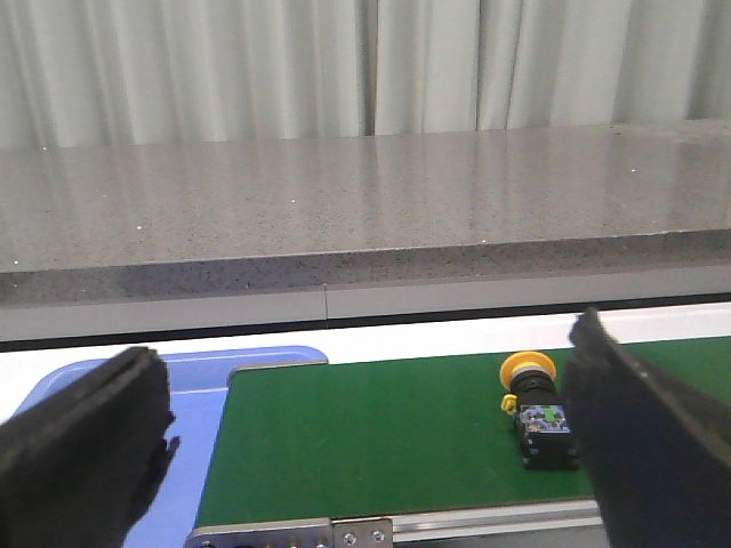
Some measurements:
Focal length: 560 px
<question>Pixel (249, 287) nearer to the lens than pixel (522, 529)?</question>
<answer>No.</answer>
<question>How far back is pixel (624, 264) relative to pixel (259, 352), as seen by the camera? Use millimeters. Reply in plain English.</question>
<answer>Along the viewing axis, pixel (624, 264) lies beyond pixel (259, 352) by 98 mm.</answer>
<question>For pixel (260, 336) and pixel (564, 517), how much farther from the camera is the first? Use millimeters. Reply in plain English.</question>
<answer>Relative to pixel (564, 517), pixel (260, 336) is further back by 298 mm.</answer>
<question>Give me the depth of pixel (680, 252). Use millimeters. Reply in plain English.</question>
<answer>From where the picture was taken, pixel (680, 252) is about 622 mm away.</answer>
